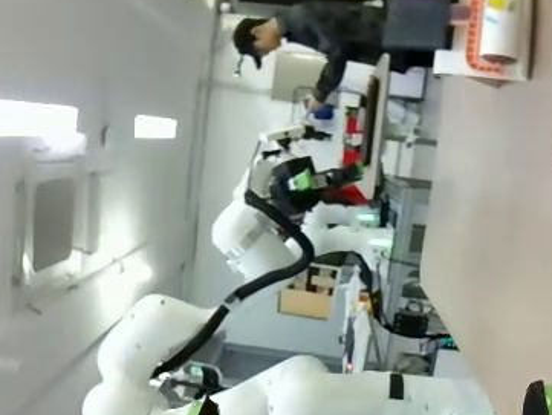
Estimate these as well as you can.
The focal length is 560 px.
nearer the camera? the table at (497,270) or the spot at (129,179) table at (497,270)
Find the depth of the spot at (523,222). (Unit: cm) 53.4
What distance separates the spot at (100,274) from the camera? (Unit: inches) 146.5
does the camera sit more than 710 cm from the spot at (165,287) Nope
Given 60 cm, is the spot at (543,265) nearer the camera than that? Yep
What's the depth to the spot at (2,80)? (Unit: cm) 236.5
